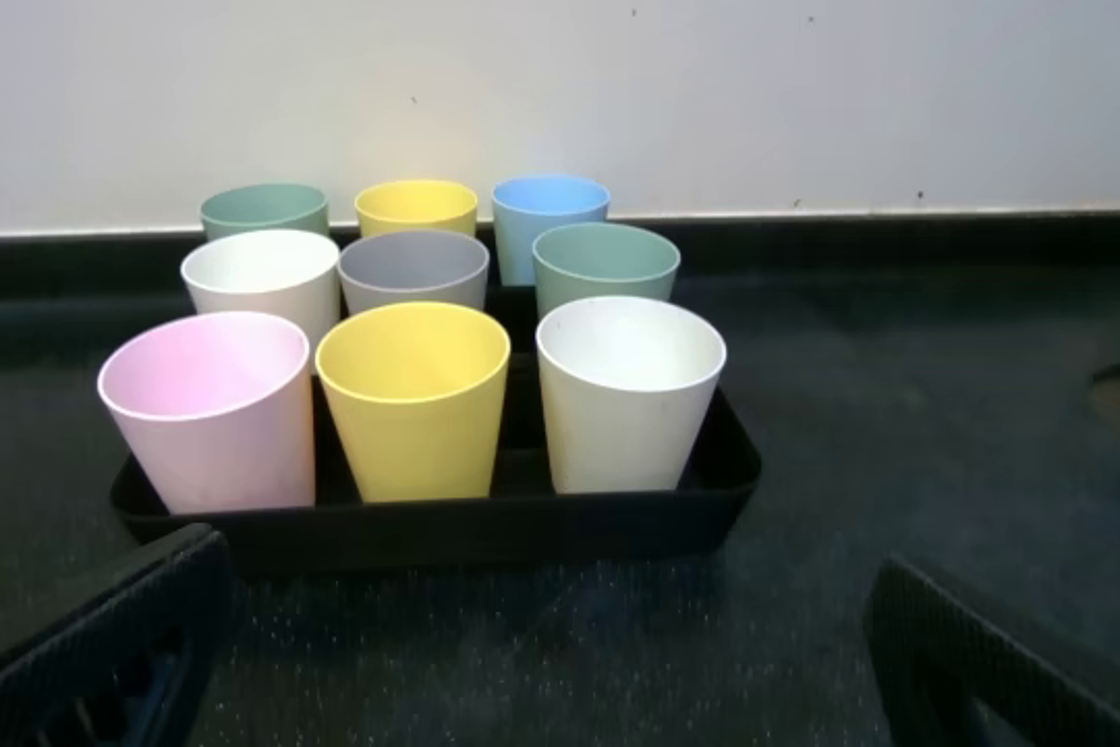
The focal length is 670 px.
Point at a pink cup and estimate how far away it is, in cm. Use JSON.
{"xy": [204, 382], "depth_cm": 28.1}
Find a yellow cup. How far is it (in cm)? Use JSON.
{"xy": [411, 355], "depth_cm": 29.6}
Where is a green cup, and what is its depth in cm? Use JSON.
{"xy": [596, 258], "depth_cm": 36.4}
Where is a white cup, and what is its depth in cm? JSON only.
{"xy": [633, 353], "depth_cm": 29.6}
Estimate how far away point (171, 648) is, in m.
0.092
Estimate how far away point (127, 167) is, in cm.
44.4
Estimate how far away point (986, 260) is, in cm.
53.1
